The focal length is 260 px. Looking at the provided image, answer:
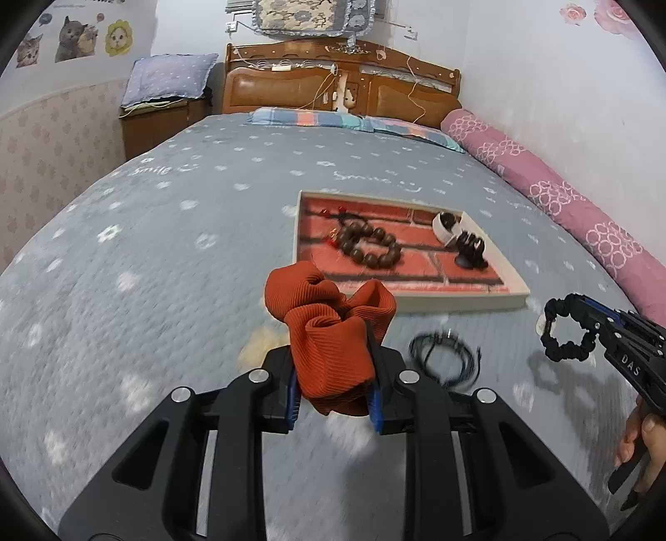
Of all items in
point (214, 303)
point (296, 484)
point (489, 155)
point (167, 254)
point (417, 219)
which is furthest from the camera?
point (489, 155)

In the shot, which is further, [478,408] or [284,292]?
[284,292]

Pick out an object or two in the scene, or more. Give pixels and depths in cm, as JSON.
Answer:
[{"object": "bed", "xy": [175, 257], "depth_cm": 30.0}]

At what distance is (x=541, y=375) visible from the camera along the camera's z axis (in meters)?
0.219

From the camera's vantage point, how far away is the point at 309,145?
2.808 feet

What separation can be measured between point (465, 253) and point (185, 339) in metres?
0.391

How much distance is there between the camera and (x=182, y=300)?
0.247m

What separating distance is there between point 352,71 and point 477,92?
92.7 cm

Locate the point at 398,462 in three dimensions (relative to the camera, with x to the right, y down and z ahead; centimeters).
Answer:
(5.1, 15.5, 15.4)

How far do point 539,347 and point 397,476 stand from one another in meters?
0.261

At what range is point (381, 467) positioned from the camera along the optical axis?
0.150 metres

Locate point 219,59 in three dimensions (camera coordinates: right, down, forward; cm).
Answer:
(-82.4, -149.5, 128.0)

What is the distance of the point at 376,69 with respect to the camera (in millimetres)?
1466

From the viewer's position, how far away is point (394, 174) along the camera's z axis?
70.4cm

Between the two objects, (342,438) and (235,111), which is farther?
(235,111)

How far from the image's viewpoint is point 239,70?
1341mm

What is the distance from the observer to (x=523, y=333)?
0.889 ft

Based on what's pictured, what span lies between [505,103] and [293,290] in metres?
1.799
